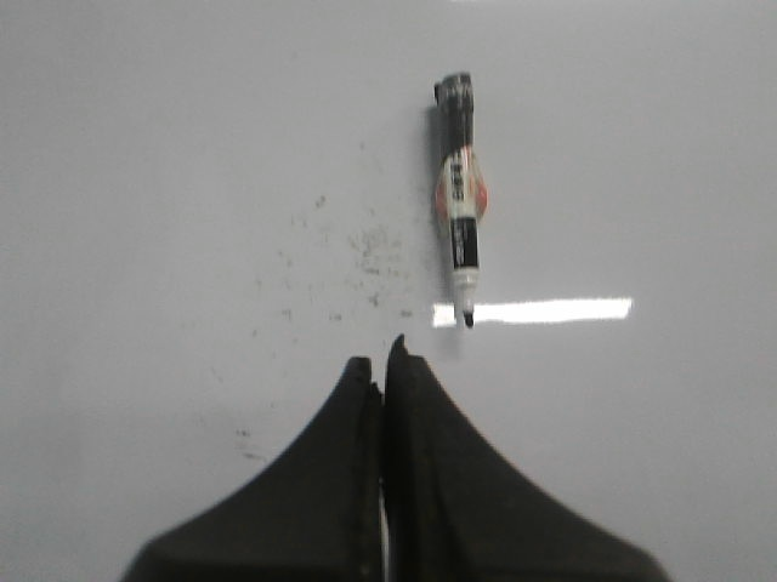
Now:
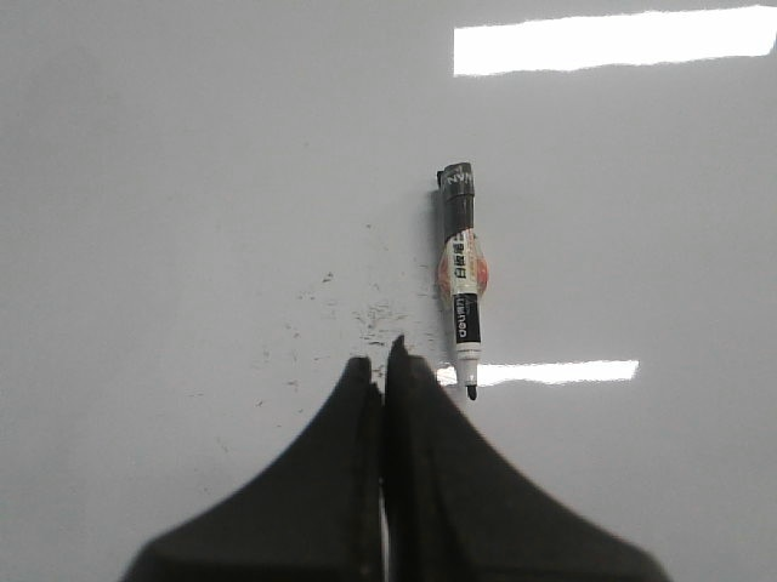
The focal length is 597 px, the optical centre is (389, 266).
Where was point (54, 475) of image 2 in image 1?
[48, 407]
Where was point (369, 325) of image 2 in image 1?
[364, 252]
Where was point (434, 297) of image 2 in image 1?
[431, 222]
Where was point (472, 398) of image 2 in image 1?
[469, 326]
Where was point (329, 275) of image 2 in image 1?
[322, 199]
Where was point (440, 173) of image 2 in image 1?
[437, 87]
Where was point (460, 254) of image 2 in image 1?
[458, 175]
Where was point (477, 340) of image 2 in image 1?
[475, 266]
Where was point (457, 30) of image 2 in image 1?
out of view
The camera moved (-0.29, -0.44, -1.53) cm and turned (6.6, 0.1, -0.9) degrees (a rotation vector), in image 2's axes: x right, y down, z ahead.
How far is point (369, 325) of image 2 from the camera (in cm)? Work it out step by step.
Match in image 1: (364, 252)
Lens distortion: small
Corrected for the turn = (364, 252) rotated by (-6.6, -0.1, 0.9) degrees = (363, 321)
Shift in x = 363 - 369 = -6 px, too small to triangulate
Depth: about 35.8 cm
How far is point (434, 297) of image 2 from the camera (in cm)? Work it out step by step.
Match in image 1: (431, 222)
Lens distortion: small
Corrected for the turn = (431, 222) rotated by (-6.6, -0.1, 0.9) degrees = (430, 292)
Shift in y = 292 - 297 = -5 px, too small to triangulate
Depth: about 36.1 cm
